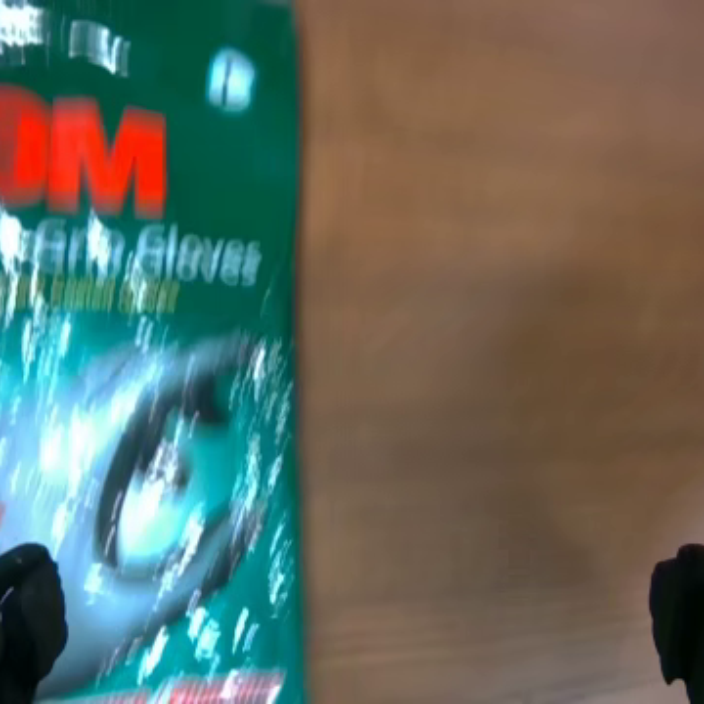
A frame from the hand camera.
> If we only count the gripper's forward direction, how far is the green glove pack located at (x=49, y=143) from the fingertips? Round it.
12 centimetres
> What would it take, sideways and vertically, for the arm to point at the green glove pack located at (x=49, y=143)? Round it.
Left by 9 centimetres / up by 5 centimetres
